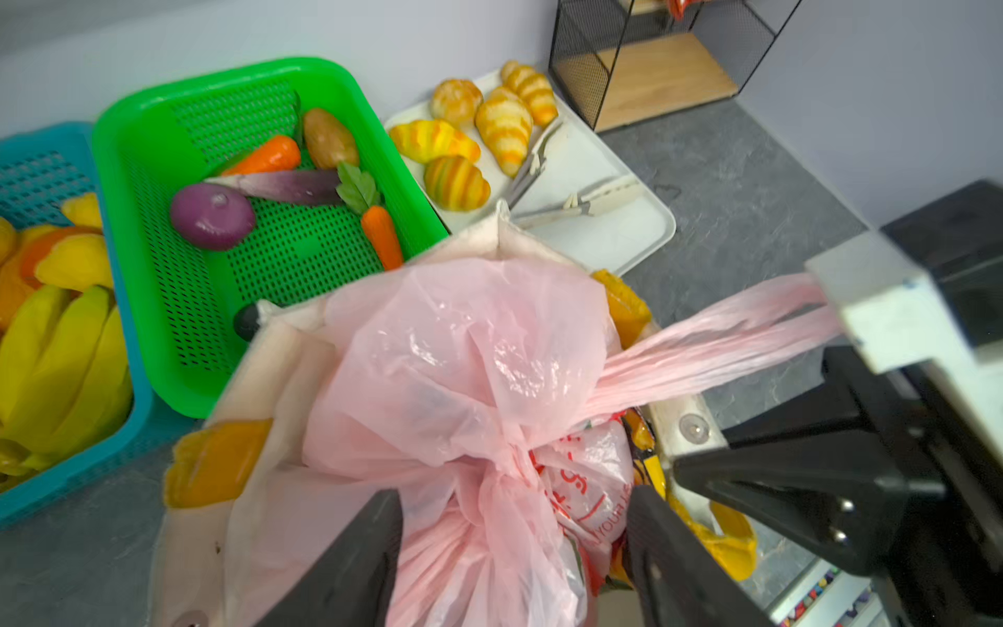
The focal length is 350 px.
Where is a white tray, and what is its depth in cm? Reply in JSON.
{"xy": [611, 240], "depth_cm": 47.7}
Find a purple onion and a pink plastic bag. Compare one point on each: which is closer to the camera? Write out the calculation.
Purple onion: pixel (214, 220), depth ≈ 38.0 cm
Pink plastic bag: pixel (482, 367), depth ≈ 15.1 cm
Compare the depths: 15.1 < 38.0
Answer: pink plastic bag
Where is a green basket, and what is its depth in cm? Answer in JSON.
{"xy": [175, 129], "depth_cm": 40.8}
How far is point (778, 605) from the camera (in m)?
0.341
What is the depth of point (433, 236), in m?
0.359
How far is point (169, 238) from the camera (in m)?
0.362
